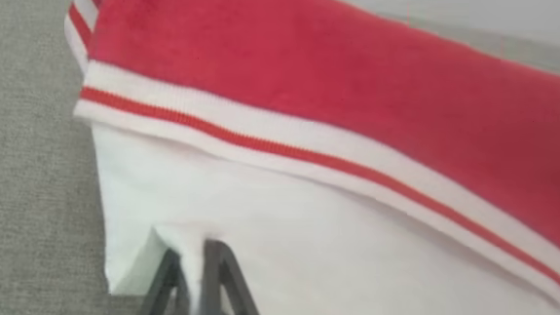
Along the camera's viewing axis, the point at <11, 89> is twenty-one centimetres out.
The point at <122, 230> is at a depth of thirteen centimetres.
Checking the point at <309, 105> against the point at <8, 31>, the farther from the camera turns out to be the point at <8, 31>.
